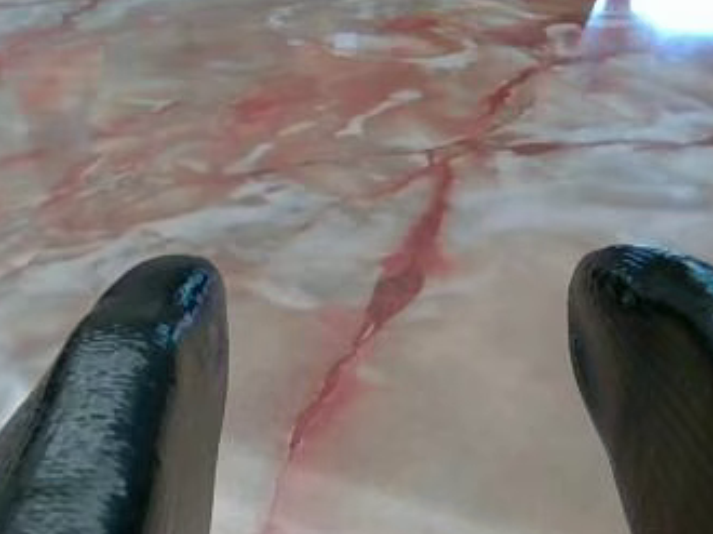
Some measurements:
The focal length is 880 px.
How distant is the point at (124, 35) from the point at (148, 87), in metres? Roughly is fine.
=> about 0.13 metres
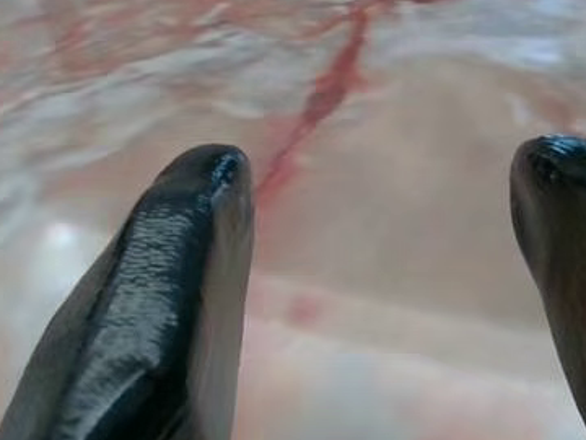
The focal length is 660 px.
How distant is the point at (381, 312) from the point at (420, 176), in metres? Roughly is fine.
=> about 0.07 metres
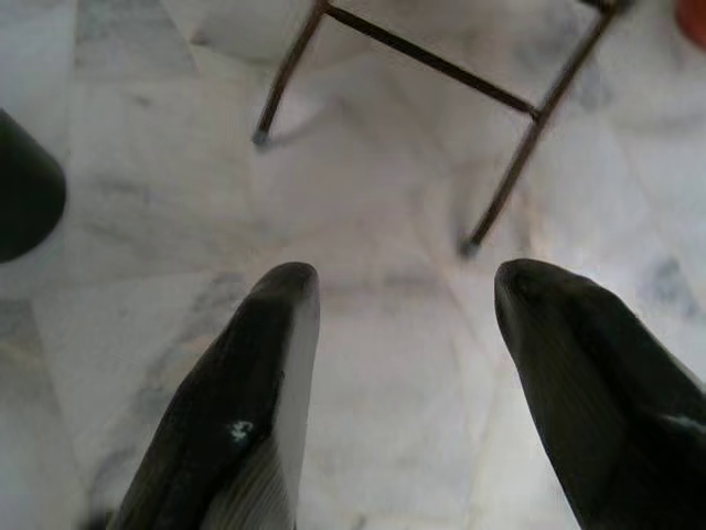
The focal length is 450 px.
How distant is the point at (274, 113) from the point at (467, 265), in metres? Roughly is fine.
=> about 0.42 metres
